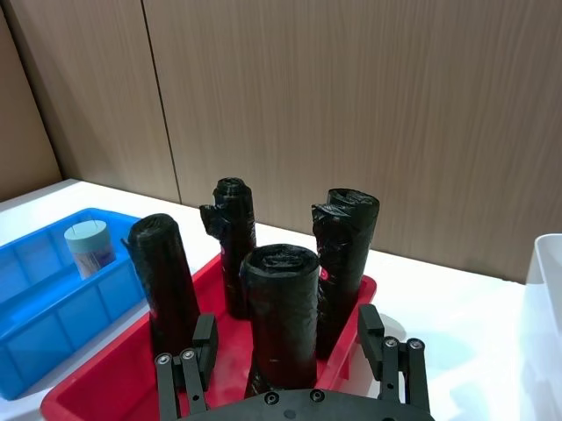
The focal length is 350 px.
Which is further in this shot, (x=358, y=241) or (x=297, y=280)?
(x=358, y=241)

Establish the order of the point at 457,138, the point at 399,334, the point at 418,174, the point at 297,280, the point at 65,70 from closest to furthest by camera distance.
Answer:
the point at 297,280 < the point at 399,334 < the point at 457,138 < the point at 418,174 < the point at 65,70

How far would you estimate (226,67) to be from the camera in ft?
1.726

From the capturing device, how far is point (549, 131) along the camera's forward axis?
36.1cm

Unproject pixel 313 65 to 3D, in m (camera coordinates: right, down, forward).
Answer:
(0.046, -0.194, 0.459)

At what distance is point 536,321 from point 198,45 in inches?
21.53

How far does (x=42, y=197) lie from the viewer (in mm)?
782

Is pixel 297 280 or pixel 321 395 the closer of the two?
pixel 321 395

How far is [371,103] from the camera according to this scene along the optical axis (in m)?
0.442

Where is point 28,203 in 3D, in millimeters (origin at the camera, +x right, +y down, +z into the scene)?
(-550, -15, 751)

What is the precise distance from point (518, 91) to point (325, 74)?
22.0cm

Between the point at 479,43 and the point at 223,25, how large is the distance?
1.109 ft

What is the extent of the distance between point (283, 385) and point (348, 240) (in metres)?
0.124

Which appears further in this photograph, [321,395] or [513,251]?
[513,251]

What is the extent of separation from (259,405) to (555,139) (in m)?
0.413

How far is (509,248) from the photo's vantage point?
0.429 meters

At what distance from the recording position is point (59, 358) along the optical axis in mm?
350

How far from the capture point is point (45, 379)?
33.8 cm

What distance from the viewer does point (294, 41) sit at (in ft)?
1.506

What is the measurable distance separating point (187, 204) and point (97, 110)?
10.92 inches

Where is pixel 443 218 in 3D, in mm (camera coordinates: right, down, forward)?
(217, 11, 455)

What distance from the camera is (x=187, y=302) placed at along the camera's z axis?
288mm

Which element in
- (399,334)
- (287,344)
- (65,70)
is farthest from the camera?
(65,70)
